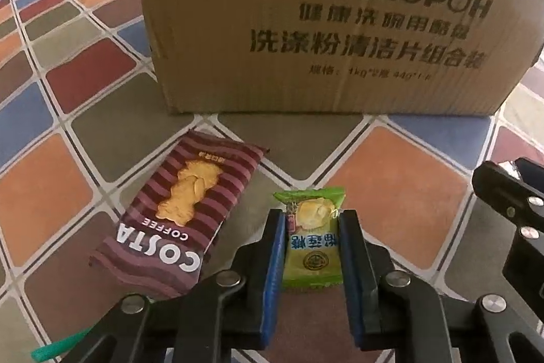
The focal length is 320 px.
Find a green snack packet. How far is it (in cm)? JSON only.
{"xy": [311, 264], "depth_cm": 10.8}
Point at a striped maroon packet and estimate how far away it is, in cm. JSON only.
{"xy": [159, 245], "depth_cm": 10.2}
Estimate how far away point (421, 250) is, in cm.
14.1
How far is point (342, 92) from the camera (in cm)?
17.6
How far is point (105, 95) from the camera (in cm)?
18.2
